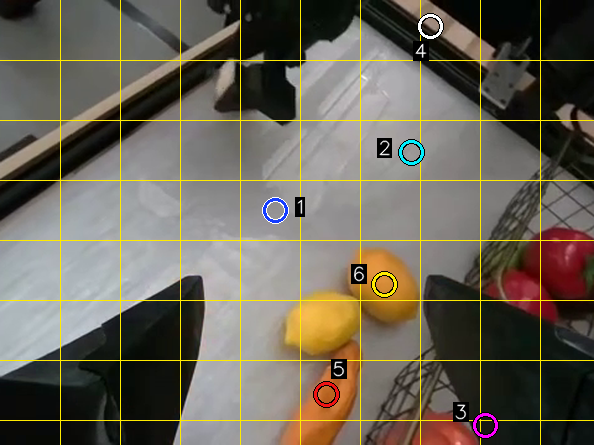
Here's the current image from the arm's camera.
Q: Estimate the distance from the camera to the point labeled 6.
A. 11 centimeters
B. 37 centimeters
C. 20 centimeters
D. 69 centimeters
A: B. 37 centimeters
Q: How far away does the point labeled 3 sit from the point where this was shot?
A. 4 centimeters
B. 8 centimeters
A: B. 8 centimeters
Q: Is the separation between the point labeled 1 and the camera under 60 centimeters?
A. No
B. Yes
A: B. Yes
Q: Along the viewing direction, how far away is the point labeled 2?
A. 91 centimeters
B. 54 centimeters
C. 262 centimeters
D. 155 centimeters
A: B. 54 centimeters
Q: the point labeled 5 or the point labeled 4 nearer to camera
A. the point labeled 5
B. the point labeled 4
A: A. the point labeled 5
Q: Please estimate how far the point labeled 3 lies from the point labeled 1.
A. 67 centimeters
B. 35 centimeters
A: B. 35 centimeters
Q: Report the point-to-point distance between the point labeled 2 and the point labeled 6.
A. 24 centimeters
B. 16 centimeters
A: A. 24 centimeters
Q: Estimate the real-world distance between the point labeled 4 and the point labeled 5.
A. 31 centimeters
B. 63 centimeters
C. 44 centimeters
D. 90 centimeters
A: B. 63 centimeters
